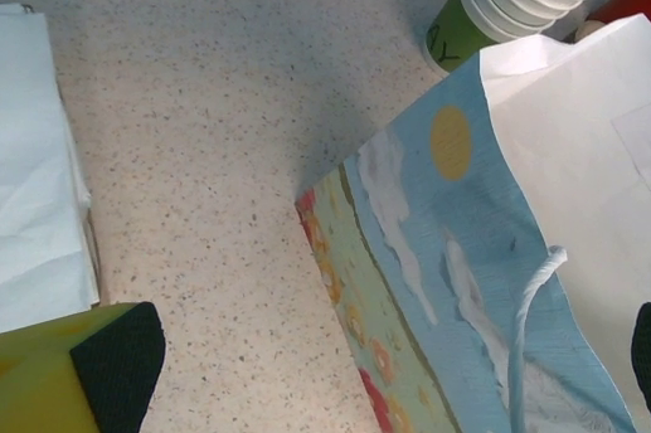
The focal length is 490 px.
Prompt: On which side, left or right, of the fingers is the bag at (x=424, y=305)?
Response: right

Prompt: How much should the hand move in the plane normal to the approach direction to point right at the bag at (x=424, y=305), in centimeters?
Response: 1 to the right; 11 down

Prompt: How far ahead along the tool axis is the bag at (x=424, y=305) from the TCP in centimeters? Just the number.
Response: 12

